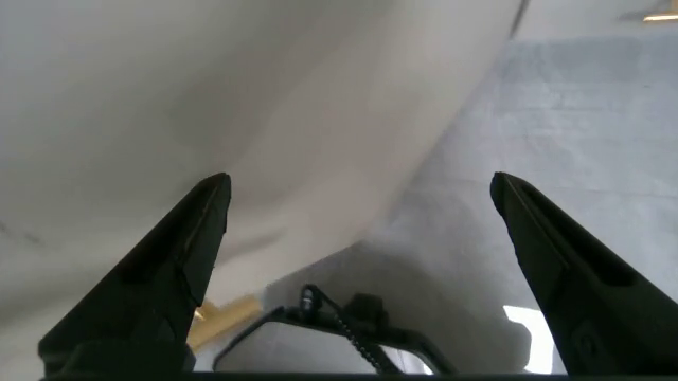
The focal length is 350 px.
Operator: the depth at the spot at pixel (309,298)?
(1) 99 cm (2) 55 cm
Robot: 2
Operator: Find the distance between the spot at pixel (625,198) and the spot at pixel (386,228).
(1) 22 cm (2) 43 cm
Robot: 2
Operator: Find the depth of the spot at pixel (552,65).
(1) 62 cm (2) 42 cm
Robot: 1
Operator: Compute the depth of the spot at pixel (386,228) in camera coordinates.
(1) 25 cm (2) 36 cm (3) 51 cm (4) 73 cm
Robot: 4
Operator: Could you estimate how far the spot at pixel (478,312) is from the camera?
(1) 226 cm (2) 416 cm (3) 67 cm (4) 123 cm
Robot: 3
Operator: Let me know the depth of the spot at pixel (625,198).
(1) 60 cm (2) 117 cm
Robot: 1
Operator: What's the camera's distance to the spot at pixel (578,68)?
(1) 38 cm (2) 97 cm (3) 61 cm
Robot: 3
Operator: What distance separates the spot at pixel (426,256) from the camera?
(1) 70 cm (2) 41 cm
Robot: 1
